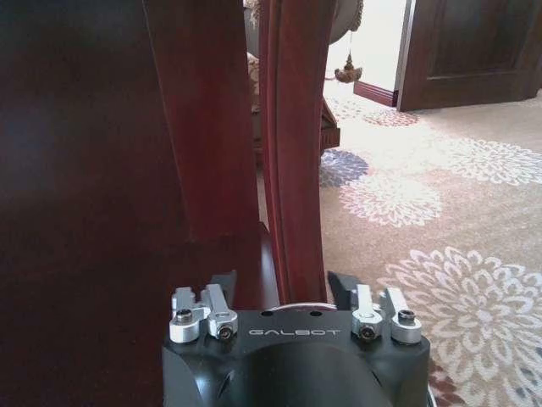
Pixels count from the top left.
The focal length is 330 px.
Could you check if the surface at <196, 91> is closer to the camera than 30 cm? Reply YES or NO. NO
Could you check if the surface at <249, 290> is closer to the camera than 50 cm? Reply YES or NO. NO
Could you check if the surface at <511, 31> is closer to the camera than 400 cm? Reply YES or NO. YES
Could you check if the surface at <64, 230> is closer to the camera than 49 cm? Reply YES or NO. NO
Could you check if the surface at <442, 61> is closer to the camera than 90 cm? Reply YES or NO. NO
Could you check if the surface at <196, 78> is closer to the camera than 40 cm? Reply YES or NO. NO
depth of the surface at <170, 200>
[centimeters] 76.7
